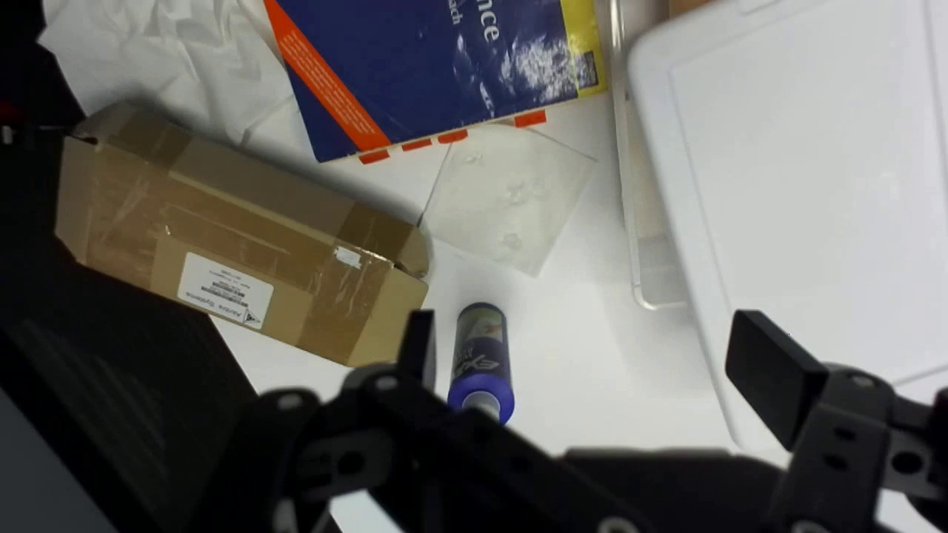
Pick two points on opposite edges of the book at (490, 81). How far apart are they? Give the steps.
Real size ≈ 23.9 cm
Endpoints: (290, 81), (599, 81)
Size in pixels = 599 - 290 = 309 px
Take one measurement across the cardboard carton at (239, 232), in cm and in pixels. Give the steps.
Real size ≈ 14.2 cm
Endpoints: (205, 311), (269, 166)
Size in pixels = √((269 - 205)² + (311 - 166)²) = 158 px
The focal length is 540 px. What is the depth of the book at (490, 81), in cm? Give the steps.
Distance from the camera = focal length · real size / size in pixels = 540 · 23.9 / 309 = 41.8 cm
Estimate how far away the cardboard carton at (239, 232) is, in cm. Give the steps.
Distance from the camera = focal length · real size / size in pixels = 540 · 14.2 / 158 = 48.5 cm
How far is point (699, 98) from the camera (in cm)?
34.3
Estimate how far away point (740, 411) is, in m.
0.434
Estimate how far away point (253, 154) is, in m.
0.480
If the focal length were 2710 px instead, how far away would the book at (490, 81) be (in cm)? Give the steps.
Distance from the camera = focal length · real size / size in pixels = 2710 · 23.9 / 309 = 209.6 cm
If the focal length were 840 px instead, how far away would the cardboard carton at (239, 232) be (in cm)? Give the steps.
Distance from the camera = focal length · real size / size in pixels = 840 · 14.2 / 158 = 75.5 cm
